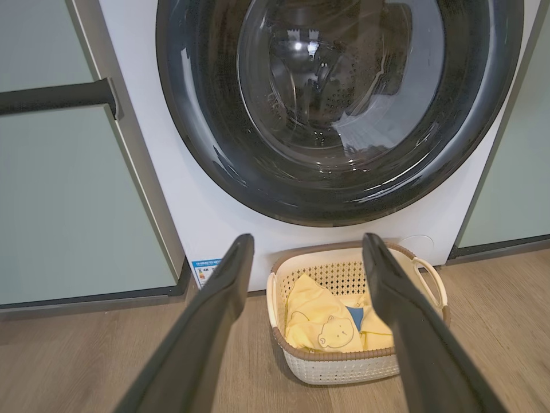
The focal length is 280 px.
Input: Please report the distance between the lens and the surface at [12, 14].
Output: I'd say 34.0cm.
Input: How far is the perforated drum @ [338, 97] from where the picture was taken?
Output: Depth: 44.3cm.
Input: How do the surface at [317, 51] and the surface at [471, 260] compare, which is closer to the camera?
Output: The surface at [317, 51] is the nearer one.
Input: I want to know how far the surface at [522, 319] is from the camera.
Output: 56.1cm from the camera.
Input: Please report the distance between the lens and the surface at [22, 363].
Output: Roughly 65.5cm from the viewpoint.
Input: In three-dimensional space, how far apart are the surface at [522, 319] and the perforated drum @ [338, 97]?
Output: Roughly 63.2cm in a straight line.
